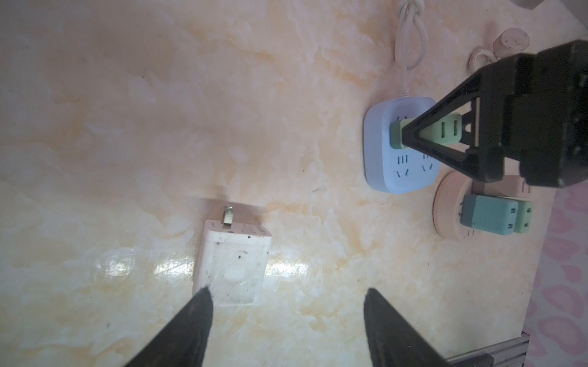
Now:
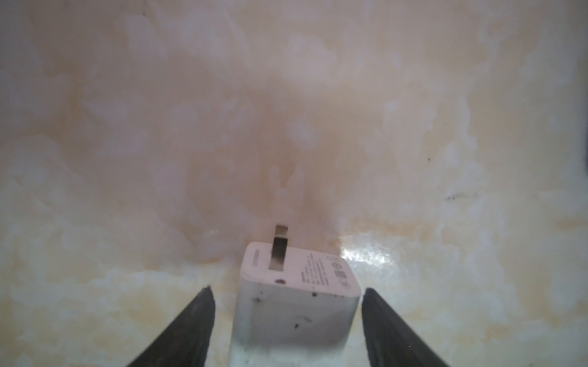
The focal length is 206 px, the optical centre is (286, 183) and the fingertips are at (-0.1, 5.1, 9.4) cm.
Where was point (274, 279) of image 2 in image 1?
[227, 231]
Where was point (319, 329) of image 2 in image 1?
[251, 257]
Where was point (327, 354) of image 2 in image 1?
[256, 272]
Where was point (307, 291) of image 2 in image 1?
[245, 235]
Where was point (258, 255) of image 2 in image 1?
[214, 224]
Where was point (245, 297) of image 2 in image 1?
[210, 242]
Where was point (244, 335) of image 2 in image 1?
[208, 267]
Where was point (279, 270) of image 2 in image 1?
[228, 229]
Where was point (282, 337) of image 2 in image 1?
[231, 264]
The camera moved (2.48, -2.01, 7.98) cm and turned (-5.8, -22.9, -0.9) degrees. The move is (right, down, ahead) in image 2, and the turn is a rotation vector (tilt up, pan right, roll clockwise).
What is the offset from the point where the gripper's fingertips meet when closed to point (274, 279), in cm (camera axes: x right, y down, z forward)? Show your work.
Match in image 1: (227, 231)
Lens distortion: small
Without the rotation = (227, 231) rotated by (5.8, 22.9, 0.9) degrees = (311, 208)
Disparity in y = 208 - 279 = -71 px
Pixels from centre = 208 - 183 = 25 px
Depth = (focal length * move down - pixels from centre * move ahead) / disparity = (206 * (-2.01) - 25 * 7.98) / (-71) = (-414.06 - 199.5) / (-71) = -613.56 / (-71) = 8.6 cm
Right of the camera ~ -0.5 cm
Down from the camera ~ 3.8 cm
Offset = (right, down, depth) - fingertips = (-0.5, 3.8, 8.6) - (-0.1, 5.1, 9.4) = (-0.4, -1.3, -0.8) cm
Would closing now pinch that exact spot? maybe
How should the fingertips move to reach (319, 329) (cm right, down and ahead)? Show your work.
Match in image 1: (251, 257)
Lens distortion: small
Without the rotation = (251, 257) rotated by (5.8, 22.9, 0.9) degrees = (333, 235)
Disparity in y = 235 - 329 = -94 px
Pixels from centre = 235 - 183 = 52 px
Depth = (focal length * move down - pixels from centre * move ahead) / disparity = (206 * (-2.01) - 52 * 7.98) / (-94) = (-414.06 - 414.96) / (-94) = -829.02 / (-94) = 8.8 cm
Right of the camera ~ 1.4 cm
Down from the camera ~ 5.9 cm
Offset = (right, down, depth) - fingertips = (1.4, 5.9, 8.8) - (-0.1, 5.1, 9.4) = (1.5, 0.8, -0.6) cm
Would closing now pinch that exact spot? yes
